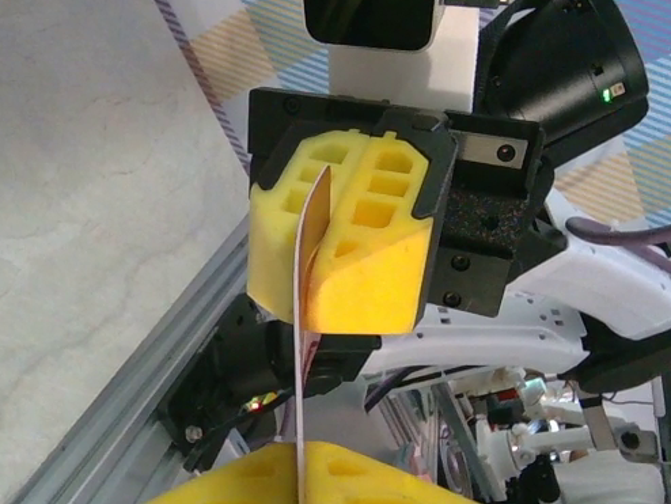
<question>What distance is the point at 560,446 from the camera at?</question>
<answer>about 1.406 m</answer>
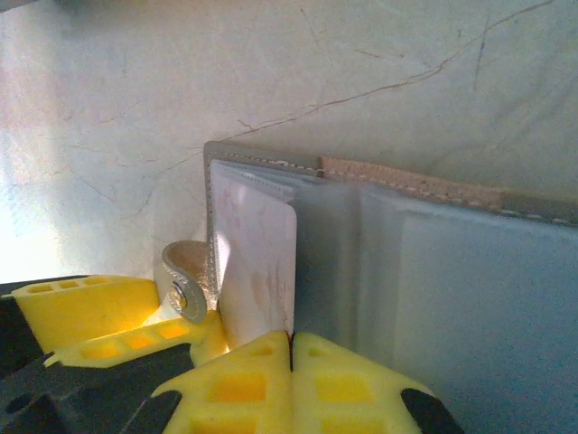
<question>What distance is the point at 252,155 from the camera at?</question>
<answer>about 0.120 m</answer>
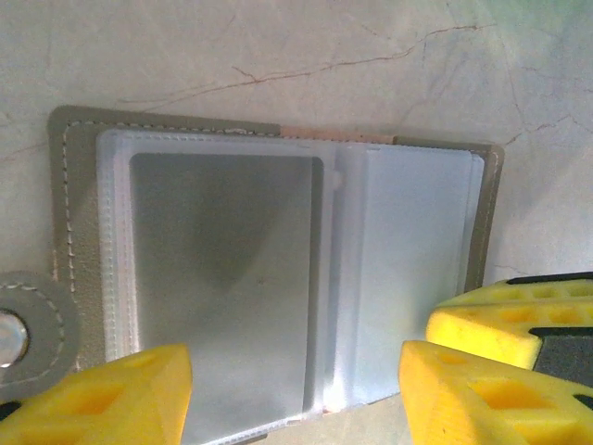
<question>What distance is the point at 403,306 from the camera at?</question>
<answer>about 0.137 m</answer>
